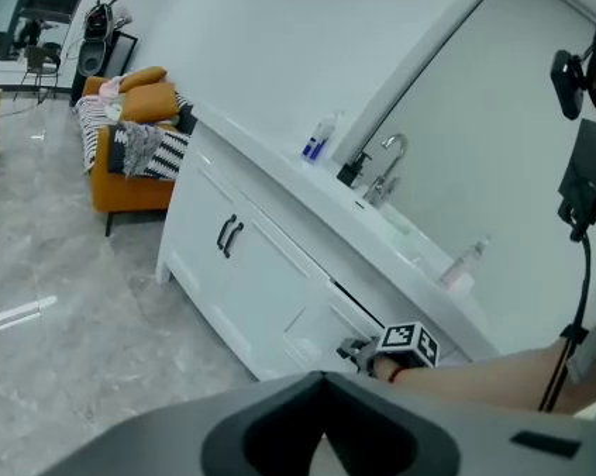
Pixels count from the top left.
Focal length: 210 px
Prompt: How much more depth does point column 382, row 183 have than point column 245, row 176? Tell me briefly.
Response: 0.198 m, approximately.

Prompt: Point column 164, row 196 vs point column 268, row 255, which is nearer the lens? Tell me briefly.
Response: Point column 268, row 255 is nearer the lens.

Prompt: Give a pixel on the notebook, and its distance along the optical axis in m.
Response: There isn't a notebook in this view.

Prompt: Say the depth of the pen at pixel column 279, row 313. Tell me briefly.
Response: The camera can't see the pen from here.

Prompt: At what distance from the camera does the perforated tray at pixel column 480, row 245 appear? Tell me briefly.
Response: There isn't a perforated tray in this view.

